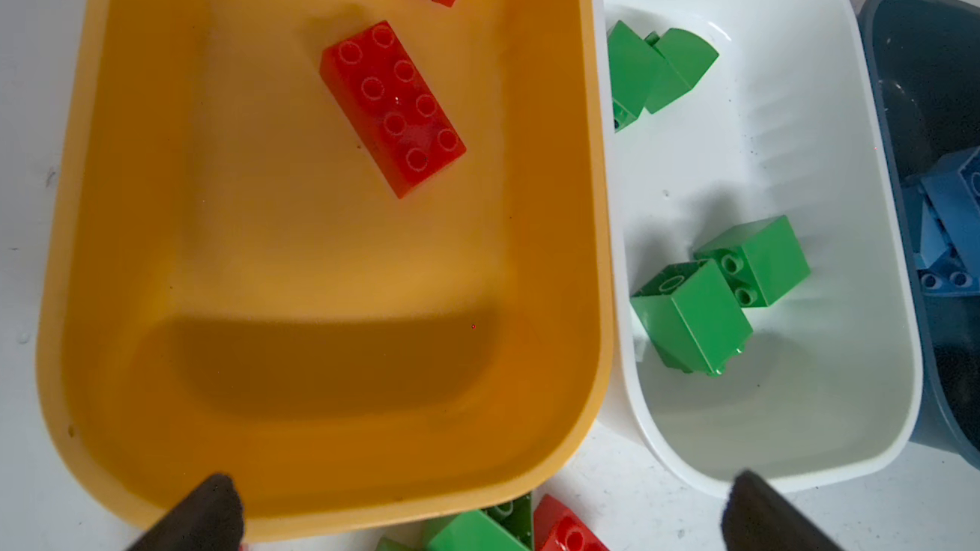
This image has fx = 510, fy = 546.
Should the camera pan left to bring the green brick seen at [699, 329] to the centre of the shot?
No.
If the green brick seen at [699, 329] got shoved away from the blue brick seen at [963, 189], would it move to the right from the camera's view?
No.
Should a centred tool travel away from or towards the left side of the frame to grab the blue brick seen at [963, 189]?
Away from.
